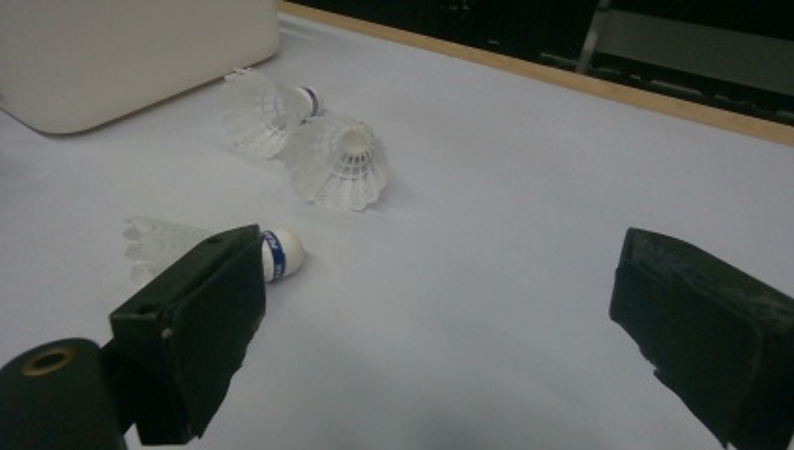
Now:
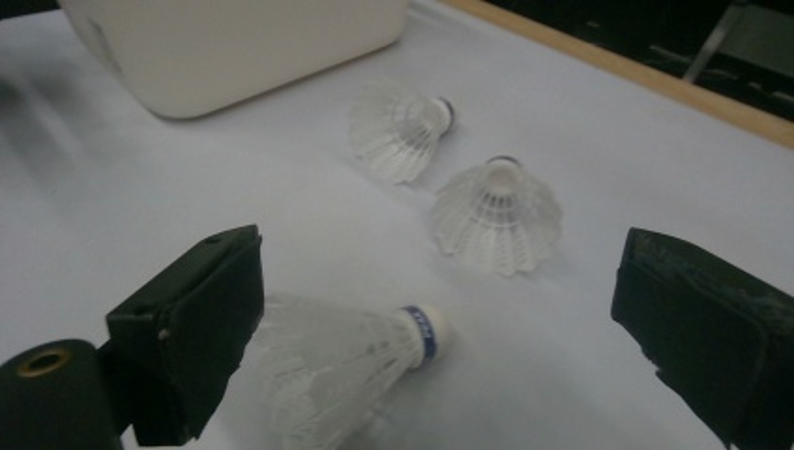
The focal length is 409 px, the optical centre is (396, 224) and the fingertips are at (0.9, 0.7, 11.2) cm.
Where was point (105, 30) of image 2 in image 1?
out of view
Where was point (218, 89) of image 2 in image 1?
[101, 102]
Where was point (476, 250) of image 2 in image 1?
[335, 197]
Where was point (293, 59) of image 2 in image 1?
[172, 72]
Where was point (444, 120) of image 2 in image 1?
[308, 104]
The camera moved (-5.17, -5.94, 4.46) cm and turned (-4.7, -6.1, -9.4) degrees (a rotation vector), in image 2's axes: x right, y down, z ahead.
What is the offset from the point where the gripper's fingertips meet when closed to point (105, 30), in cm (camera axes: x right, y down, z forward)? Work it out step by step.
Same point in image 1: out of view, so can't triangulate
Depth by eye ≈ 24.2 cm
Right of the camera ≈ -17.4 cm
Down from the camera ≈ -11.6 cm
Offset = (right, down, depth) - fingertips = (-17.4, -11.6, 24.2) - (0.9, 0.7, 11.2) = (-18.3, -12.3, 13.0) cm
If I closed now, would that point be between the fingertips? no
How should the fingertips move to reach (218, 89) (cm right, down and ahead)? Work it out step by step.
Same point in image 1: (101, 102)
Lens distortion: small
Corrected for the turn = (101, 102) rotated by (4.7, 6.1, 9.4) degrees = (180, 32)
Shift in y = 32 - 89 = -57 px
Pixels from centre = 32 - 224 = -192 px
Depth = (focal length · move down - pixels from centre · move ahead) / shift = (409 · (-5.94) - (-192) · 4.46) / (-57) = (-2429.46 - (-856.32)) / (-57) = -1573.14 / (-57) = 27.6 cm
Right of the camera ≈ -12.1 cm
Down from the camera ≈ -9.2 cm
Offset = (right, down, depth) - fingertips = (-12.1, -9.2, 27.6) - (0.9, 0.7, 11.2) = (-13.0, -9.9, 16.4) cm
If I closed now, would that point be between the fingertips? no
